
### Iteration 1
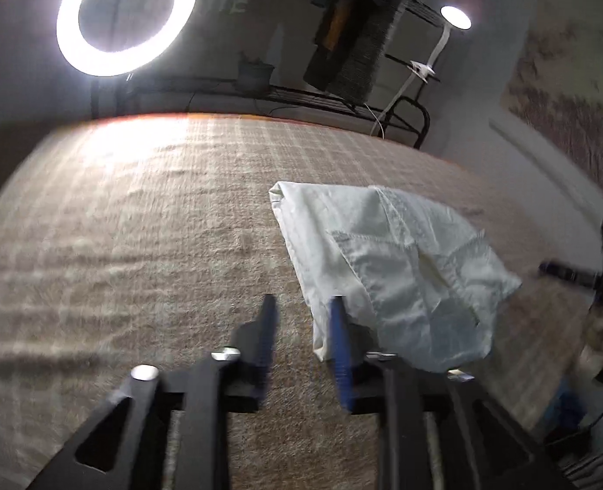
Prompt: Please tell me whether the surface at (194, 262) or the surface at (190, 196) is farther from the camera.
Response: The surface at (190, 196) is more distant.

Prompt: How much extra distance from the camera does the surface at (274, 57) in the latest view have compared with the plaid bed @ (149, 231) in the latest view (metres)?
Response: 0.900 m.

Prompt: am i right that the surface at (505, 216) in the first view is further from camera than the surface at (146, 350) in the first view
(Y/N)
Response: Y


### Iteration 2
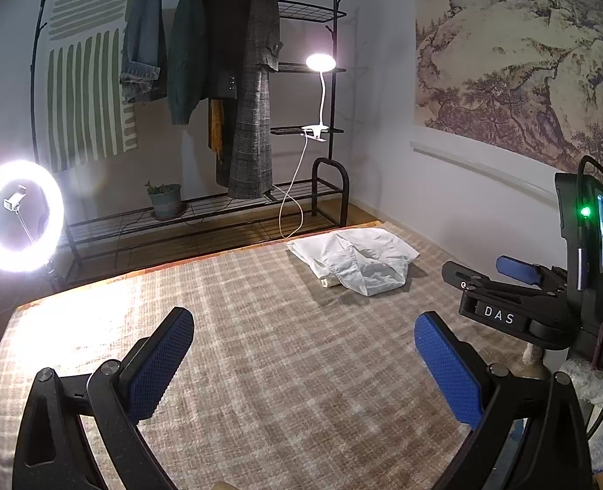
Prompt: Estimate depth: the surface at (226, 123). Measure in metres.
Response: 0.935 m or so.

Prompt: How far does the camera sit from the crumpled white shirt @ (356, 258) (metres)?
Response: Approximately 0.594 m.

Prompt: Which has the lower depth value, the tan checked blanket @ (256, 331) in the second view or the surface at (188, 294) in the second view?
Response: The closer one is the tan checked blanket @ (256, 331) in the second view.

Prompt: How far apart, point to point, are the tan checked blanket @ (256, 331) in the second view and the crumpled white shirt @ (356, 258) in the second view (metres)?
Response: Best guess: 0.280 m.

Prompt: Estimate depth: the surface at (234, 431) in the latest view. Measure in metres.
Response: 0.276 m from the camera.

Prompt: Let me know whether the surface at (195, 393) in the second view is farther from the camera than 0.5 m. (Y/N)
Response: N

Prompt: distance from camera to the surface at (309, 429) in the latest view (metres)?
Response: It's about 0.283 m away.

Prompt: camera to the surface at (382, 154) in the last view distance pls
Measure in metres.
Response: It's 1.454 m away.

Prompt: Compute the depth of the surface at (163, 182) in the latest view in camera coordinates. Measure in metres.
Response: Looks like 1.339 m.

